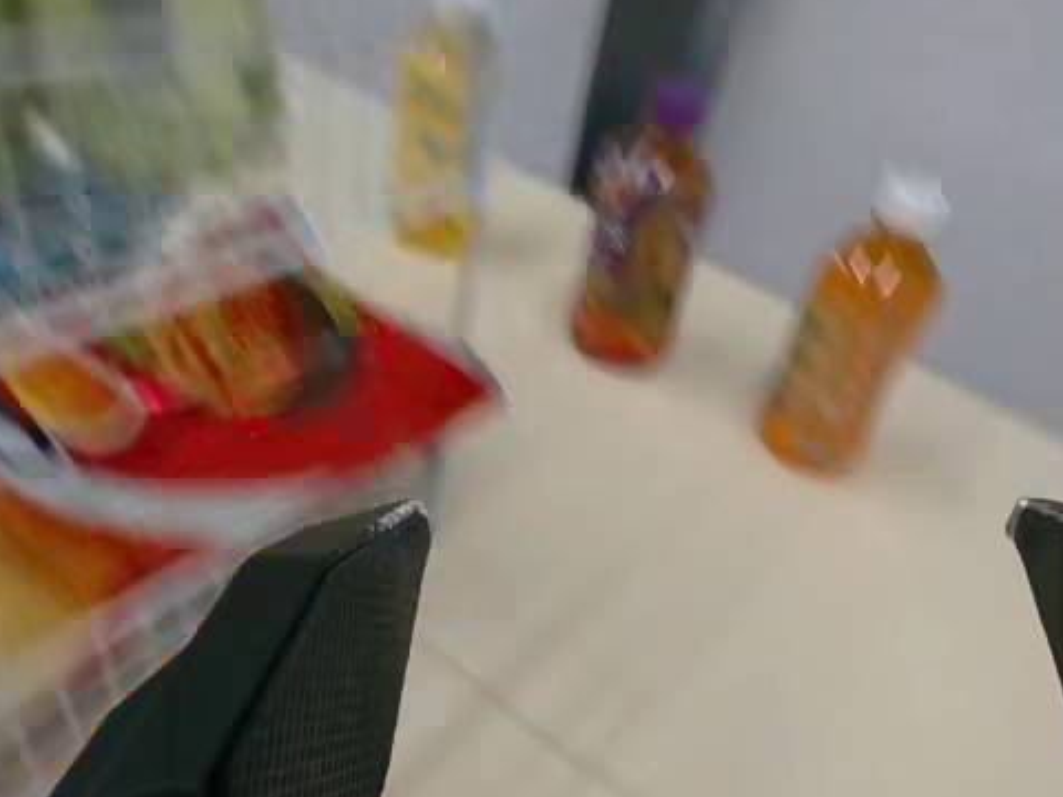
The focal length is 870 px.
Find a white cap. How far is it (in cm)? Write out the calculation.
Position in the image: (911, 204)
Opposite edges: (880, 190), (946, 215)
Apparent size = sqrt((946 - 880)^2 + (215 - 190)^2) = 71 px
Actual size: about 3.4 cm
Depth = focal length * actual size / apparent size = 870 * 3.4 / 71 = 41.7 cm
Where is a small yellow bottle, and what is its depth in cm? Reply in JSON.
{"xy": [448, 65], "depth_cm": 47.2}
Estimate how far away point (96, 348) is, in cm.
25.6
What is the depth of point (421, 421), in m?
0.321
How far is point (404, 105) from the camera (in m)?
0.493
